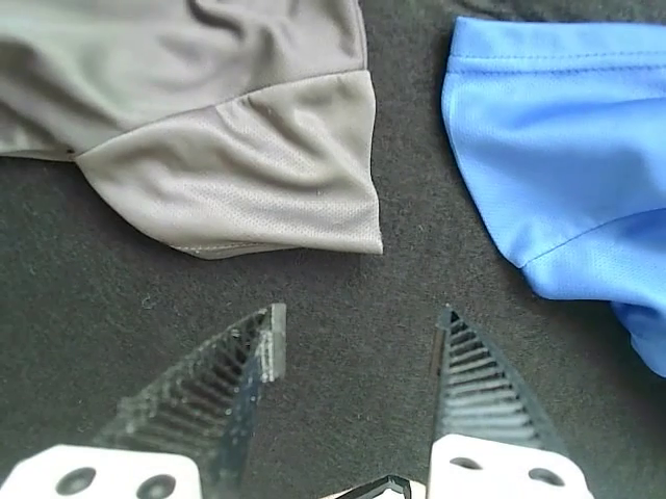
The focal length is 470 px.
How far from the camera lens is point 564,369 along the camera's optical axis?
246 millimetres

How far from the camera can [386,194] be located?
8.47 inches

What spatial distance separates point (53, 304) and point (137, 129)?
0.352 ft

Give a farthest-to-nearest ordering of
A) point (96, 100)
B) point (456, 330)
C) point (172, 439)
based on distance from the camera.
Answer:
point (96, 100), point (456, 330), point (172, 439)

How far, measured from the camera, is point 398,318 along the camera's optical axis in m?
0.234

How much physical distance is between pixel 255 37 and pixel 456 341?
135mm

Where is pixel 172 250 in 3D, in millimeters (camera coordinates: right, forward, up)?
(-70, 221, -3)

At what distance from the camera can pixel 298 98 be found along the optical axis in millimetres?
184

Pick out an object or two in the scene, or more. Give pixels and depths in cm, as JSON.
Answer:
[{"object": "table", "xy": [126, 301], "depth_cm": 22.9}, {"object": "grey shirt", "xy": [220, 146], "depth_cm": 18.3}]

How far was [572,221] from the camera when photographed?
215 millimetres

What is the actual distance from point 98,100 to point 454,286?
17.2 cm

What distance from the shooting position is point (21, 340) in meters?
0.234

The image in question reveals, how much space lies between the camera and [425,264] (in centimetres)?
22.6

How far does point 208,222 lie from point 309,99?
0.064 metres

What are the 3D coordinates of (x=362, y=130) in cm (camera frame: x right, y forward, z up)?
(1.7, 19.9, 4.7)

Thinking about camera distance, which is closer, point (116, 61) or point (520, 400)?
point (520, 400)

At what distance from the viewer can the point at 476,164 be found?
211 mm

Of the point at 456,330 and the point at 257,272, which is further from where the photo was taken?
the point at 257,272
